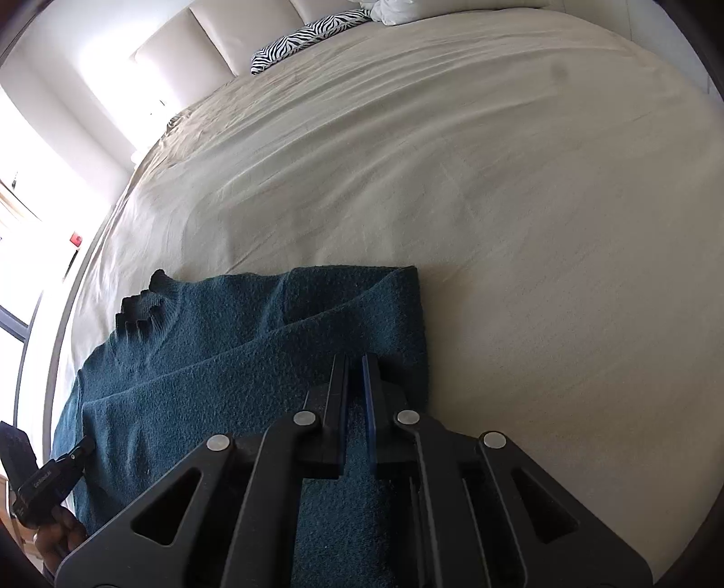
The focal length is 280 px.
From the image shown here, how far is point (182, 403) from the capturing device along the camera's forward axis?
6.35 inches

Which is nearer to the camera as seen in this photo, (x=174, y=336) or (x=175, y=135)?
(x=174, y=336)

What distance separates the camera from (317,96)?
36.8 centimetres

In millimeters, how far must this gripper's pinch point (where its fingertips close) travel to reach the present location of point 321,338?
26

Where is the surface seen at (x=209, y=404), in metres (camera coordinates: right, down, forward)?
(-0.094, 0.073, 0.152)

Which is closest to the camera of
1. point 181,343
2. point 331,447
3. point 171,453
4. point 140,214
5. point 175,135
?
point 331,447

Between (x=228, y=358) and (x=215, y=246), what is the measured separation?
5.10 inches

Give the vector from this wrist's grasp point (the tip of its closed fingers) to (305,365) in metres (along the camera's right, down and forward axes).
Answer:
(-0.027, 0.002, 0.010)

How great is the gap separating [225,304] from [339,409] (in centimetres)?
14.4

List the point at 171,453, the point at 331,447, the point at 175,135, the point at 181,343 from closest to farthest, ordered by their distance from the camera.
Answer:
the point at 331,447, the point at 171,453, the point at 181,343, the point at 175,135

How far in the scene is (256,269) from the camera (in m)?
0.204

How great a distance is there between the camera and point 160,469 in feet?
0.464

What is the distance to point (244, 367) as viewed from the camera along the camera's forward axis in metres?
0.152

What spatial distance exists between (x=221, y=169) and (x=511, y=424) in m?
0.434

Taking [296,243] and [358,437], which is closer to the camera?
[358,437]

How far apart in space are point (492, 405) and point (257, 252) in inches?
7.64

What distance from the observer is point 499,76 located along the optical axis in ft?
0.724

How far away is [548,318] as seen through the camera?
11.2cm

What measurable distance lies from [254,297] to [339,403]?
0.120m

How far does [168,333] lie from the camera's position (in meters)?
0.212

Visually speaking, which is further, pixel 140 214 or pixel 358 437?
pixel 140 214

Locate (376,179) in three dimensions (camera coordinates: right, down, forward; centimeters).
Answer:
(1.6, -8.6, 20.4)

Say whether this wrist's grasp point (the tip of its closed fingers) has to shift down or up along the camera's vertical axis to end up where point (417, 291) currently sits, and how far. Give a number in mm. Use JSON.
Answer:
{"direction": "up", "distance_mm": 36}

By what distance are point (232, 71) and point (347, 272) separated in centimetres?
167.4

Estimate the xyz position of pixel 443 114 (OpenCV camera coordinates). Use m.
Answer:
(0.083, -0.167, 0.218)

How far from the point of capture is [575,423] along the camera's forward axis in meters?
0.084

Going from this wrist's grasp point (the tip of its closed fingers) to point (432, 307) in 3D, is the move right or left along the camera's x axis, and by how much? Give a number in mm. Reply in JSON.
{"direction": "right", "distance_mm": 39}
